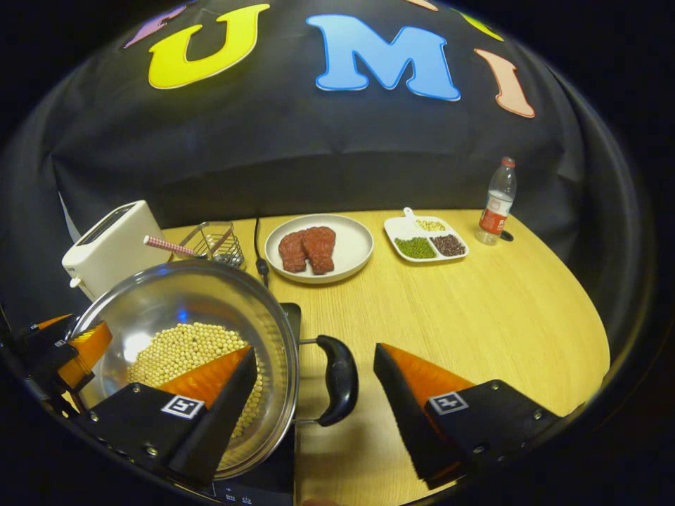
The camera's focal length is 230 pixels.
As the crow flies, the table at (493, 316) to point (413, 138) is 17 inches.
The table at (493, 316) is at a depth of 11 inches.
Along the camera's viewing axis, point (241, 242) is 19 inches out.
As far as I can tell, point (324, 164) is 19 inches from the camera.
